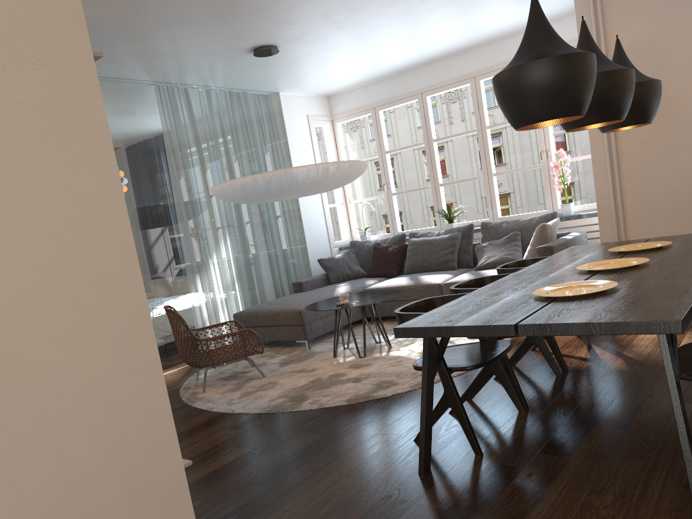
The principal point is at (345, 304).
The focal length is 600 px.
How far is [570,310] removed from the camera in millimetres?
2282

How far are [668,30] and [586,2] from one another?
71 centimetres

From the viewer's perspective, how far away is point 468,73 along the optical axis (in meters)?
6.72

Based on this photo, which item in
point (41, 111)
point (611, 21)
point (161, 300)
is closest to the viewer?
point (41, 111)

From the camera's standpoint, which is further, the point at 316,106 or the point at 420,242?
the point at 316,106

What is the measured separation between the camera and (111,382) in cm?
91

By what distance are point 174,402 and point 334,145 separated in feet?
15.0

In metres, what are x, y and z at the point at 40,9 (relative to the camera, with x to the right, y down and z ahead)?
(-0.43, -0.42, 0.85)

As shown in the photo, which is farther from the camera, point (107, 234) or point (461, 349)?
point (461, 349)

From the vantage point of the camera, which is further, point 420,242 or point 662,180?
point 420,242

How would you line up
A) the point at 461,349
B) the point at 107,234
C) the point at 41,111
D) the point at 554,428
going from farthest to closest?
the point at 461,349
the point at 554,428
the point at 107,234
the point at 41,111

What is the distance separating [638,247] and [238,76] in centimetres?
429

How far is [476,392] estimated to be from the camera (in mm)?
3454

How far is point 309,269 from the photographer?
749cm

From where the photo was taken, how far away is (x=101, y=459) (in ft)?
2.91

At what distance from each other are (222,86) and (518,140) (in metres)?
58.0

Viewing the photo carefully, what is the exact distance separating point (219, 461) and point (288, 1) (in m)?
3.28

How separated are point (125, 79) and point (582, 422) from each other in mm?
4950

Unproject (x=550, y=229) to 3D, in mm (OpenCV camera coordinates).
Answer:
(1834, -673, 5362)

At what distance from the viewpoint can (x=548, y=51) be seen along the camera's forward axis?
233 centimetres

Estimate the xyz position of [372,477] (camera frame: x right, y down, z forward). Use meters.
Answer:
(0.12, 0.78, 2.71)

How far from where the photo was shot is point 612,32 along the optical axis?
4.96 meters

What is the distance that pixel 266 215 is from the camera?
22.7 feet
